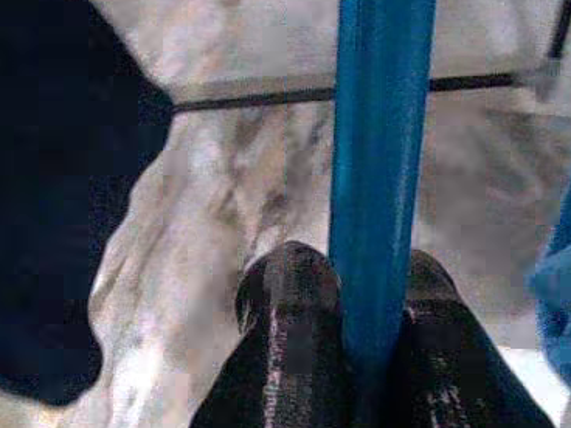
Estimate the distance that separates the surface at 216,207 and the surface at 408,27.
76.4 cm
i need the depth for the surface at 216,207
82.1 cm
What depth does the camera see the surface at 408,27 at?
6.4 cm
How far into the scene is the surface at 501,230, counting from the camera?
78.6 cm
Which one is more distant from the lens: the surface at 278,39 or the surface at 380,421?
the surface at 278,39
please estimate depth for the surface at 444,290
7.8 cm
